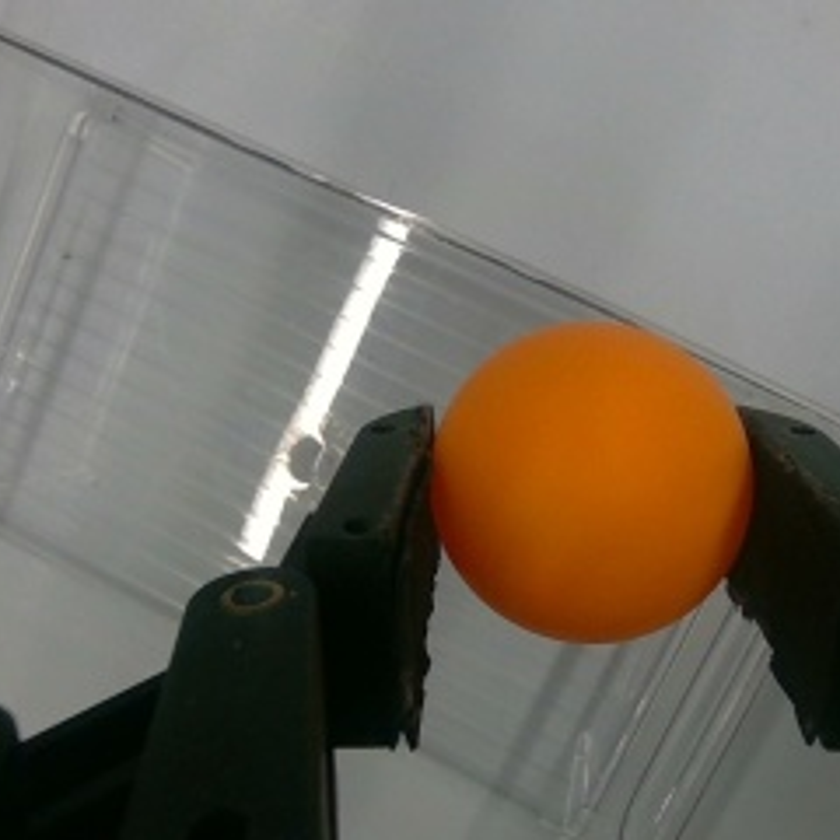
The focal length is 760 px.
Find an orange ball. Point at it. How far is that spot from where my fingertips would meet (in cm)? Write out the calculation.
Where the fingertips would meet: at (583, 470), depth: about 11.4 cm
Orange ball: at (593, 481), depth: about 7.6 cm
Forward = object depth - fingertip depth = 7.6 - 11.4 = -3.8 cm
Right of the fingertips: about -0.2 cm
Down from the fingertips: about -0.1 cm
Straight-line distance = sqrt(forward^2 + right^2 + down^2) = sqrt((-3.8)^2 + (-0.2)^2 + (-0.1)^2) = 3.8 cm
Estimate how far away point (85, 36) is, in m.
0.26
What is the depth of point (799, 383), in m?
0.23
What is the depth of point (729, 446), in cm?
8.7
